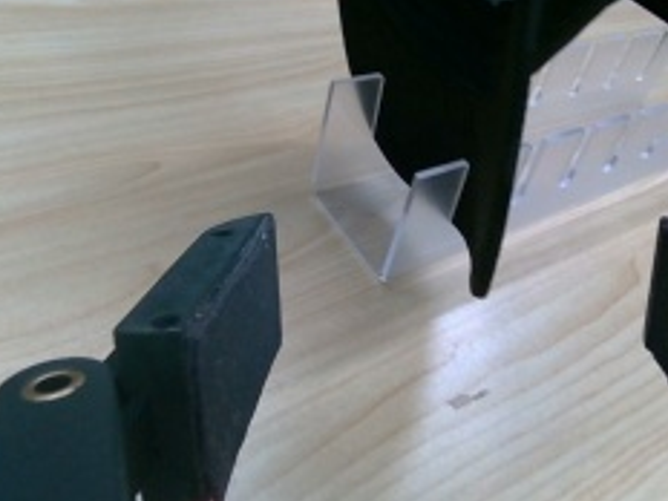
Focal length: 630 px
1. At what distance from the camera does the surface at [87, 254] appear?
273 millimeters
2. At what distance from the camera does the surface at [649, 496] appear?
238 millimeters
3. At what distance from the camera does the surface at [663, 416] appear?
264 millimeters
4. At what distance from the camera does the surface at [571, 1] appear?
148 millimeters
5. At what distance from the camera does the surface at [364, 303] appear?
280 millimeters
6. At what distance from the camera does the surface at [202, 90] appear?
364 millimeters
